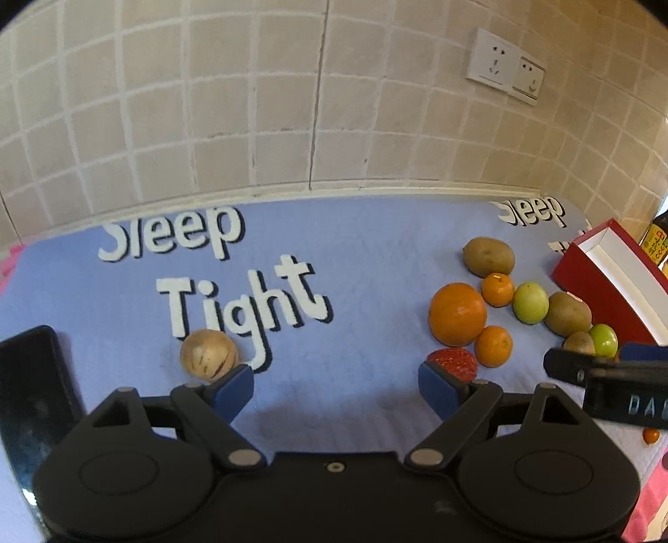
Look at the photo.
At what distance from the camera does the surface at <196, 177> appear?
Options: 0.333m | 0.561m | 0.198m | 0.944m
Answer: 0.333m
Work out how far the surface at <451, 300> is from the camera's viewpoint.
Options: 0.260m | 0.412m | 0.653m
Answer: 0.260m
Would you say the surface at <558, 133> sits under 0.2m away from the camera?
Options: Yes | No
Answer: No
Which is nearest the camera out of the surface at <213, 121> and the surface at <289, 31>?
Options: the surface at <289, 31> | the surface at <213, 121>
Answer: the surface at <289, 31>
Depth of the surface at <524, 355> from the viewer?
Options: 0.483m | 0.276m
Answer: 0.276m
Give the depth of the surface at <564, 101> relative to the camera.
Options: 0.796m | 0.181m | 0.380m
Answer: 0.380m
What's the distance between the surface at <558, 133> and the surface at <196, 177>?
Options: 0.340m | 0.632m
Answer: 0.632m
